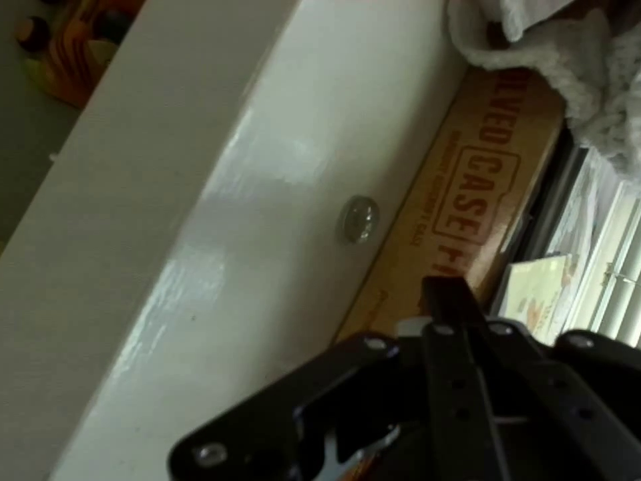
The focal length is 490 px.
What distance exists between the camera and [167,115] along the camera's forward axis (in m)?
0.15

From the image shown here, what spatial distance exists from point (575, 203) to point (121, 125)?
0.23 m

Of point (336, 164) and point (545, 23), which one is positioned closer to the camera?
point (336, 164)

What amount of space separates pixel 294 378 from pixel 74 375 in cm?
6.5

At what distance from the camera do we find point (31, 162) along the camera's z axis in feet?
1.55

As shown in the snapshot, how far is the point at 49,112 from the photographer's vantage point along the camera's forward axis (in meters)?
0.47

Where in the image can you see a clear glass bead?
(360, 219)

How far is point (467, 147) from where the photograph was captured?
23.2 centimetres

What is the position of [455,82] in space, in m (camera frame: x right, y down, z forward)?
(0.067, -0.079, 0.240)

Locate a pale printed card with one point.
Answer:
(533,288)

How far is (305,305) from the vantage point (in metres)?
0.20

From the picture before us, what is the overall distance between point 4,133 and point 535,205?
17.43 inches

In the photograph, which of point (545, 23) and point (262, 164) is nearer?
point (262, 164)

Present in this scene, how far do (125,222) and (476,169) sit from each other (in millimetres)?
155

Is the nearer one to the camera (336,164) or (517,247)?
(336,164)

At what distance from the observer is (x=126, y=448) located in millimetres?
143

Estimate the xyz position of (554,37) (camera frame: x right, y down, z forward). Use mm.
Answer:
(103, -89, 208)

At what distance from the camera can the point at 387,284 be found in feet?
0.73

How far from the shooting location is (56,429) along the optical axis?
131 mm
